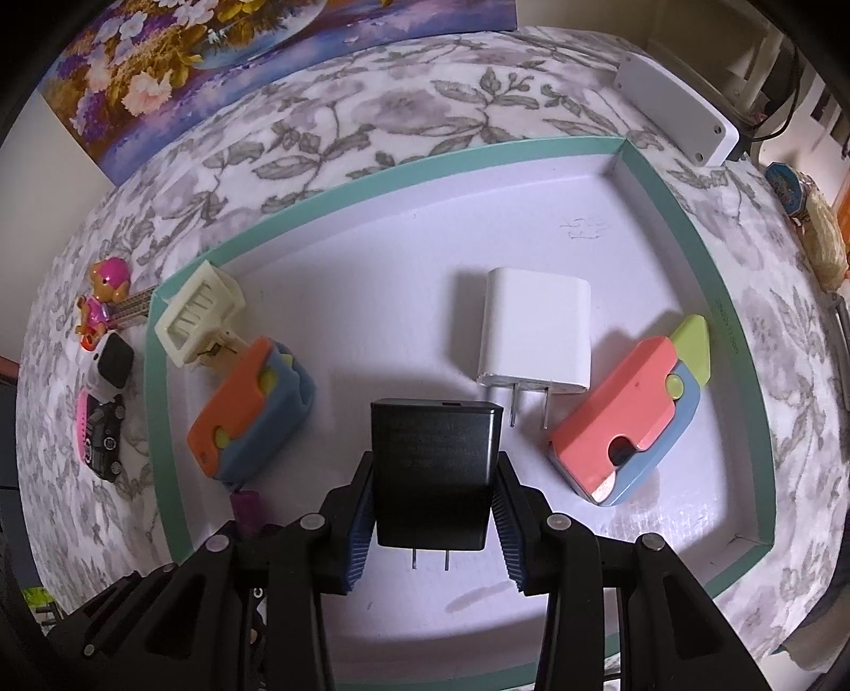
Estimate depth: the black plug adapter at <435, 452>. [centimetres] The z-distance from the camera to the black plug adapter at <435, 452> is 9.9 centimetres.
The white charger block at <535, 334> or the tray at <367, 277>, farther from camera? Measured from the camera, the farther of the white charger block at <535, 334> and the tray at <367, 277> is the tray.
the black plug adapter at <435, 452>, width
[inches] Width-wise, the black plug adapter at <435, 452> comes in at 1.5 inches.
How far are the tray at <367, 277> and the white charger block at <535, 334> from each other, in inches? The estimated distance from the white charger block at <535, 334> to the tray at <367, 277> is 3.4 inches.
